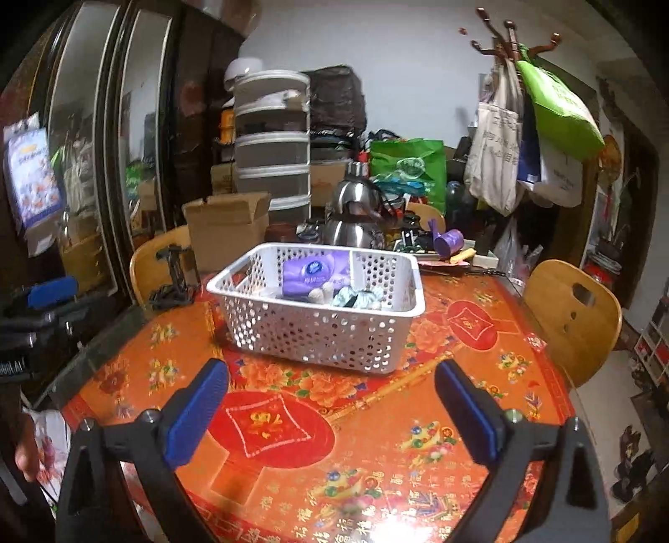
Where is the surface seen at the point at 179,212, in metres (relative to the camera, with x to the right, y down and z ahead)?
(-0.716, -0.349, 1.020)

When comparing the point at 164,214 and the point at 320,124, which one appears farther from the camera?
the point at 320,124

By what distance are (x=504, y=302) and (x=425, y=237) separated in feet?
1.069

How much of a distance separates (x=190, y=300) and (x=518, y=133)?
111.6cm

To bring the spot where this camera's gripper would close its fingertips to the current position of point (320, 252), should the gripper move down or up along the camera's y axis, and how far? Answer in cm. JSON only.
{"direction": "up", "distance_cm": 10.5}

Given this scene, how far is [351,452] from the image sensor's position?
258mm

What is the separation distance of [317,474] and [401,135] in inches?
63.51

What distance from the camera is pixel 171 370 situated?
1.170 ft

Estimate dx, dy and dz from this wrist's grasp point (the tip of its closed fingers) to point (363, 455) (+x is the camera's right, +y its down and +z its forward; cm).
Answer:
(3.7, 16.3, 12.4)

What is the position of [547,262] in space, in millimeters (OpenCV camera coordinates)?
(699, -80, 609)

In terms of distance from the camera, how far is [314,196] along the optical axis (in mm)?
1151

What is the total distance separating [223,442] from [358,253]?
39.3 centimetres

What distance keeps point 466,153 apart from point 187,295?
60.04 inches

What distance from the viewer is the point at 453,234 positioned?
71.9 centimetres

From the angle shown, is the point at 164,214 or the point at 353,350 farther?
the point at 164,214

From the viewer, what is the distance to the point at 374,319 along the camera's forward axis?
30.4cm

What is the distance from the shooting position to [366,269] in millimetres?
495

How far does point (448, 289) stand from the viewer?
0.604 metres

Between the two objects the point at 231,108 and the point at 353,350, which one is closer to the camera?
the point at 353,350

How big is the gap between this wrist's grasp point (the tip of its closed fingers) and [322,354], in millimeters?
237

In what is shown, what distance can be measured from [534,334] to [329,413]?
470 millimetres

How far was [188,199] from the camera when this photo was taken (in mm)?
1143

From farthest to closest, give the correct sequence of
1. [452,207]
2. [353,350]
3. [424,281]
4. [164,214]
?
[452,207], [164,214], [424,281], [353,350]

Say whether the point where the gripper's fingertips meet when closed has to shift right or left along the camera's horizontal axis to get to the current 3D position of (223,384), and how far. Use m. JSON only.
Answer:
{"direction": "left", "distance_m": 0.049}

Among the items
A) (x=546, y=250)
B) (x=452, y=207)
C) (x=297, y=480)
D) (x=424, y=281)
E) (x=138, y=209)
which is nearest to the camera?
(x=297, y=480)

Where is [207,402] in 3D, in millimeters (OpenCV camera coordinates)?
(-49, 46, 86)

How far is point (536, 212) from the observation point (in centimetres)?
76.8
